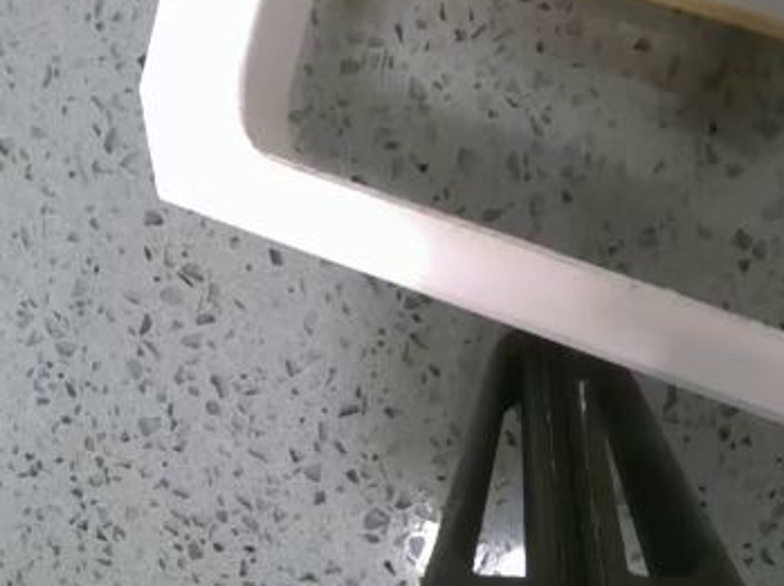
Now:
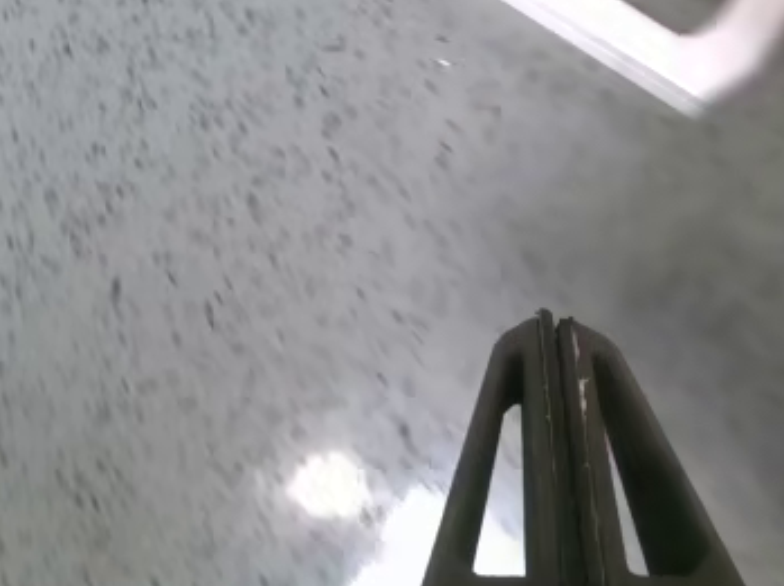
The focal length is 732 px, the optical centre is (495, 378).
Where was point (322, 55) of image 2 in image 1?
[337, 423]
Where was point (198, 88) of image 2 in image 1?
[175, 502]
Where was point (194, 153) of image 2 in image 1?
out of view
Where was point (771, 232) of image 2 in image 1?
out of view
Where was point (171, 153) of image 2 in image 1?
out of view
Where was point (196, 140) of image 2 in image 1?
[190, 575]
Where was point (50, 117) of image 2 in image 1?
out of view
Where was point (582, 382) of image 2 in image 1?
on the gripper
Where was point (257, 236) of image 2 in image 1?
out of view
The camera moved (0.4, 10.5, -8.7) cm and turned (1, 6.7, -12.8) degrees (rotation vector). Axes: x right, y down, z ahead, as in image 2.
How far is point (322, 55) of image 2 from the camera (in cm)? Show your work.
Match in image 1: (337, 423)
Lens distortion: small
Without the rotation = (337, 423) rotated by (-1, -6.7, 12.8) degrees = (237, 390)
Shift in y = 390 - 55 = 335 px
Pixels from centre = 390 - 378 = 12 px
Depth = (focal length * move down - pixels from centre * move ahead) / shift = (732 * 10.5 - 12 * (-8.7)) / 335 = (7686 - (-104.4)) / 335 = 7790.4 / 335 = 23.3 cm
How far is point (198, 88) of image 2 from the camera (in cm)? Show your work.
Match in image 1: (175, 502)
Lens distortion: small
Without the rotation = (175, 502) rotated by (-1, -6.7, 12.8) degrees = (44, 434)
Shift in y = 434 - 88 = 346 px
Pixels from centre = 434 - 378 = 56 px
Depth = (focal length * move down - pixels from centre * move ahead) / shift = (732 * 10.5 - 56 * (-8.7)) / 346 = (7686 - (-487.2)) / 346 = 8173.2 / 346 = 23.6 cm
